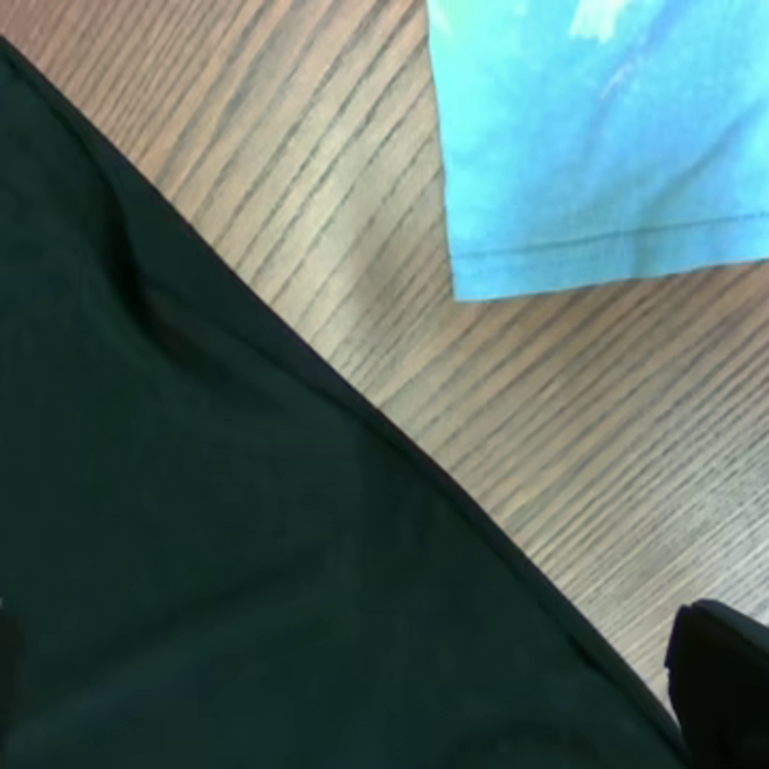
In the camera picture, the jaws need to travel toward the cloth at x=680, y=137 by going up.
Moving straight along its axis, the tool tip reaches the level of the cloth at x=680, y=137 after 164 millimetres.
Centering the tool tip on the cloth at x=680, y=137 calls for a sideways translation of 108 millimetres to the right.
